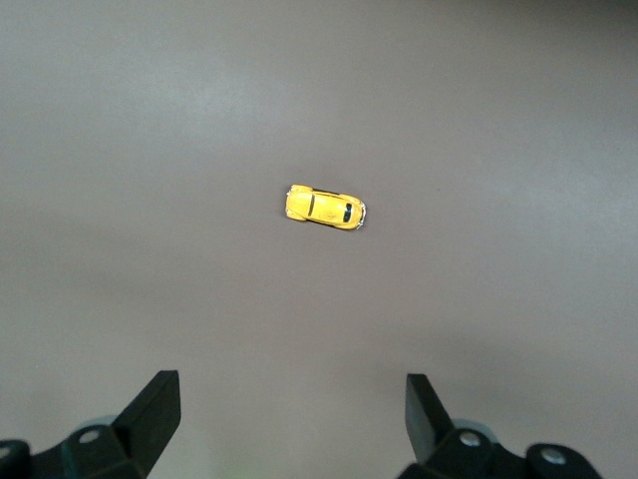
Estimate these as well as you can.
[request] Depth reading at the surface at (137, 249)?
A. 8.5 inches
B. 13.8 inches
C. 22.6 inches
[reply] C.
[request] From the camera's point of view, which is nearer: the surface at (208, 160) or the surface at (460, 449)?
A. the surface at (460, 449)
B. the surface at (208, 160)
[reply] A.
[request] Depth reading at the surface at (328, 316)?
A. 8.5 inches
B. 13.8 inches
C. 22.3 inches
D. 36.2 inches
[reply] C.
[request] What's the distance from my viewpoint to the surface at (26, 21)?
A. 12.2 inches
B. 21.5 inches
C. 6.9 inches
[reply] B.
[request] What's the distance to the surface at (578, 46) from the camera position?
A. 19.9 inches
B. 38.6 inches
[reply] A.
[request] camera to the surface at (437, 201) distance pls
A. 4.9 inches
B. 10.2 inches
C. 21.2 inches
D. 2.4 inches
[reply] C.
[request] Estimate the true distance between the surface at (578, 46) and the surface at (437, 201).
A. 21.3 inches
B. 10.6 inches
[reply] B.
